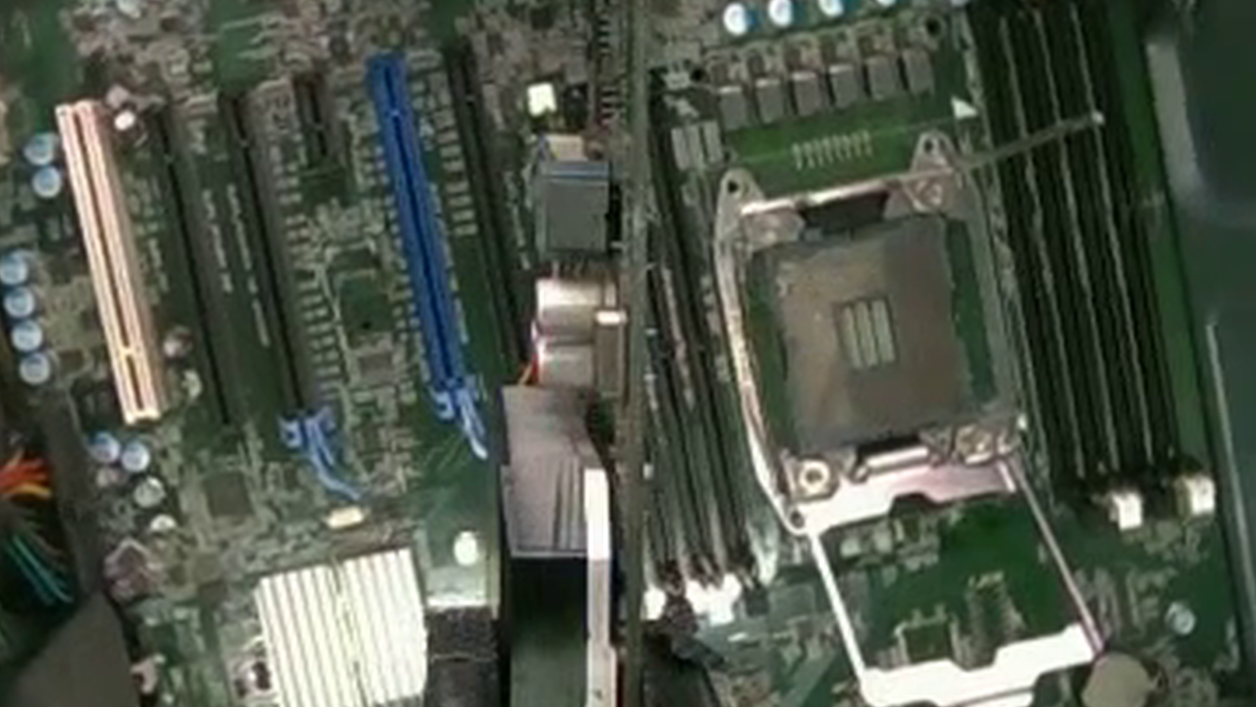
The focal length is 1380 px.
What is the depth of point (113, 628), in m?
0.358
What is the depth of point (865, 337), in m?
0.383
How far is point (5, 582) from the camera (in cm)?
33.0
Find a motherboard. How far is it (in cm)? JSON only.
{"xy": [299, 152], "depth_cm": 37.7}
